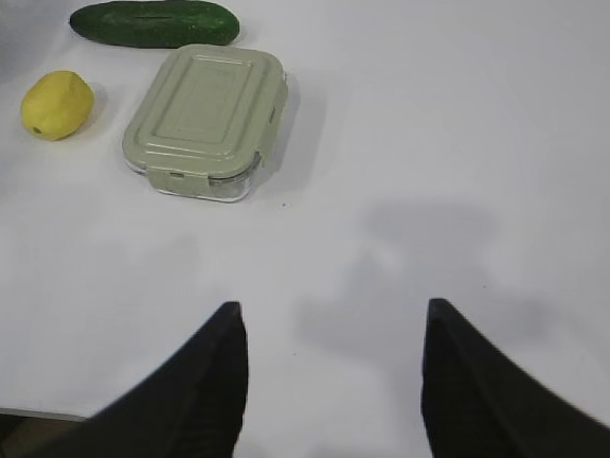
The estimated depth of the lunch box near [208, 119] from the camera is 401 mm.
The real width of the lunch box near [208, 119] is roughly 108 mm.
